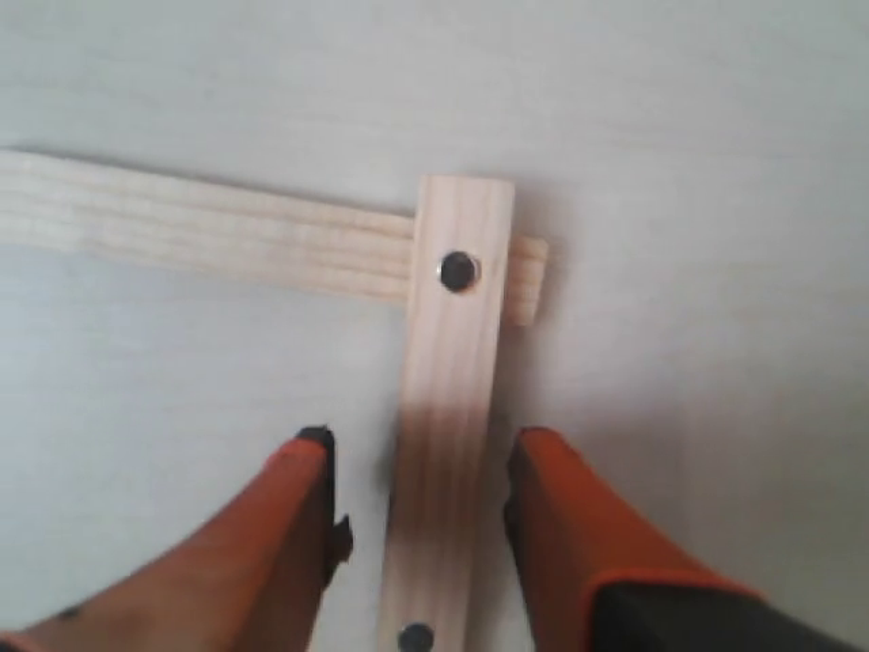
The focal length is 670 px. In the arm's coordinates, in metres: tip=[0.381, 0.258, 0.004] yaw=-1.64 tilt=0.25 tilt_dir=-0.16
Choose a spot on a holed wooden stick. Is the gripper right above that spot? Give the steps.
Holed wooden stick: pixel (455, 395)
Going straight down, the gripper lands at: (429, 471)
Gap right in the image: about 0.005 m
Gap up in the image: about 0.013 m
Image right, in the arm's axes = (cos(yaw), sin(yaw)) = (cos(-1.64), sin(-1.64)) = (-0.069, -0.998)
Image up, in the arm's axes = (-sin(yaw), cos(yaw)) = (0.998, -0.069)
Move = gap right * image right + gap up * image up = 0.005 * (-0.069, -0.998) + 0.013 * (0.998, -0.069) = (0.013, -0.006) m
Target = tip + move = (0.381, 0.258) + (0.013, -0.006) = (0.394, 0.252) m
Distance to move = sqrt(0.013^2 + (-0.006)^2) = 0.014 m
Lined up (within 0.02 m)? 0.014 < 0.02, so yes
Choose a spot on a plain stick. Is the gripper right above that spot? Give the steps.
Plain stick: pixel (205, 232)
Going straight down, the gripper lands at: (429, 471)
Gap right in the image: about -0.041 m
Gap up in the image: about 0.042 m
Image right, in the arm's axes = (cos(yaw), sin(yaw)) = (cos(-1.64), sin(-1.64)) = (-0.069, -0.998)
Image up, in the arm's axes = (-sin(yaw), cos(yaw)) = (0.998, -0.069)
Move = gap right * image right + gap up * image up = -0.041 * (-0.069, -0.998) + 0.042 * (0.998, -0.069) = (0.045, 0.038) m
Target = tip + move = (0.381, 0.258) + (0.045, 0.038) = (0.426, 0.296) m
Distance to move = sqrt(0.045^2 + 0.038^2) = 0.059 m
Lined up (within 0.02 m)? 0.059 >= 0.02, so no
